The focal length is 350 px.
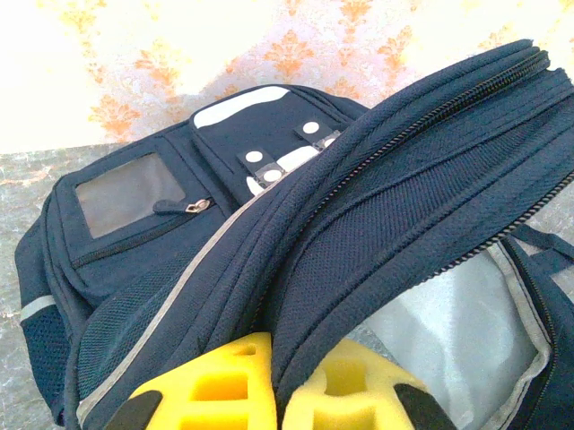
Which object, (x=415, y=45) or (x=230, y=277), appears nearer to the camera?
(x=230, y=277)

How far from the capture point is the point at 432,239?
0.212 ft

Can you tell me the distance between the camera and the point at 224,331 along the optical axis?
85 mm

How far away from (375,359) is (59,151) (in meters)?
0.476

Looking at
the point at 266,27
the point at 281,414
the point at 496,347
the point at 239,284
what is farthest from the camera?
the point at 266,27

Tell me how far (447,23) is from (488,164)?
0.450m

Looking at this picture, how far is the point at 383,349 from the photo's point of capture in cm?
24.5

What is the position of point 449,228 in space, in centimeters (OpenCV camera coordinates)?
(3.1, 0.2, 6.4)

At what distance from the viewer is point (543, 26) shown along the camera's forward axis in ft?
1.508

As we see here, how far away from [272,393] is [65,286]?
24.5 centimetres

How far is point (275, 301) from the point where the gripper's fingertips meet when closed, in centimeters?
1.6

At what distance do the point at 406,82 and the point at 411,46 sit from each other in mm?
53

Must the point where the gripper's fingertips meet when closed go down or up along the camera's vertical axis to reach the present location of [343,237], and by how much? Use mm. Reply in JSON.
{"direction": "up", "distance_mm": 30}

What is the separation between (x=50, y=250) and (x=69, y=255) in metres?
0.024

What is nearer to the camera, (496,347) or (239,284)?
(239,284)

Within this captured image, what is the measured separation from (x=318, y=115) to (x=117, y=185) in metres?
0.204

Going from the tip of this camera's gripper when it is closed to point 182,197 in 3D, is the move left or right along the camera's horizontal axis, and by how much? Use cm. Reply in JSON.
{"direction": "left", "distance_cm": 8.7}

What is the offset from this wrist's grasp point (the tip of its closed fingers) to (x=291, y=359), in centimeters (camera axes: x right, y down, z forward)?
(0.1, -0.7, -2.6)

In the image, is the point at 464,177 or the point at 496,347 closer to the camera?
the point at 464,177

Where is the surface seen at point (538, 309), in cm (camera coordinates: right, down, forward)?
(16.5, 6.0, 22.5)

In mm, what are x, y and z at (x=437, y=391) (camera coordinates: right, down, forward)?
(99, 113, 224)

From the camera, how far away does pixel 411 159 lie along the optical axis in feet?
0.258

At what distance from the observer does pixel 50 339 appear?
244 mm

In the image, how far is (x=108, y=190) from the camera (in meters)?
0.307

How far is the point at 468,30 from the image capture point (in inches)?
17.36

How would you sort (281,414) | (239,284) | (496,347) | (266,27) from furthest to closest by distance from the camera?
(266,27)
(496,347)
(239,284)
(281,414)

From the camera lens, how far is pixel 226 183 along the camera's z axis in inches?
11.86
